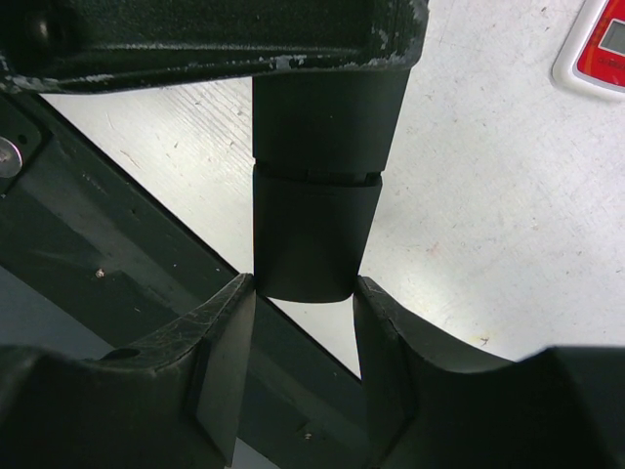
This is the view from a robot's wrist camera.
Input: What's the camera depth reading for the spot at x=551, y=270, in cm? Round it. Digits only.
Output: 30
Input: What's the camera depth reading for the spot at x=146, y=307, in cm? Round it. Digits only.
Output: 32
Input: What's the camera depth reading for the spot at x=354, y=280, in cm? Round it. Digits only.
Output: 14
